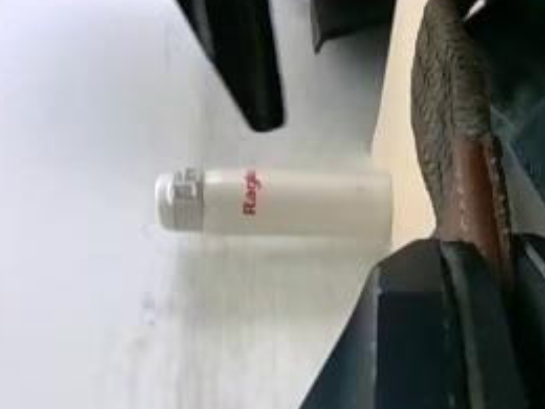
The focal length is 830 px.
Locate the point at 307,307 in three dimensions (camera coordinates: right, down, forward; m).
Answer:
(0.033, 0.096, 0.773)

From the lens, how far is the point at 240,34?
151 mm

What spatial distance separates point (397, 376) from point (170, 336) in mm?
715

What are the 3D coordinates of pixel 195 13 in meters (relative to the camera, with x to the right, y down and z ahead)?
(-0.013, -0.033, 0.149)

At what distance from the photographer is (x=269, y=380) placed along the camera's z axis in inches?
28.79

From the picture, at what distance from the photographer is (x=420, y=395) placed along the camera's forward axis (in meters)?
0.063

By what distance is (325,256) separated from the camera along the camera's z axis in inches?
31.65

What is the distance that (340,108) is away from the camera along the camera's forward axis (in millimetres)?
928

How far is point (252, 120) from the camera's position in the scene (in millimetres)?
152

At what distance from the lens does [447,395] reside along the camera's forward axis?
0.062m

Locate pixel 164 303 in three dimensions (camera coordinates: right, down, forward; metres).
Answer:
(-0.098, 0.092, 0.786)

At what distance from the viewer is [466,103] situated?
0.120 metres

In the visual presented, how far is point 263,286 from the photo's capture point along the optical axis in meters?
0.789

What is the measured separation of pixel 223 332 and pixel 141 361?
0.075 m

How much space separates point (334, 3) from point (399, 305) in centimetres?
89.1
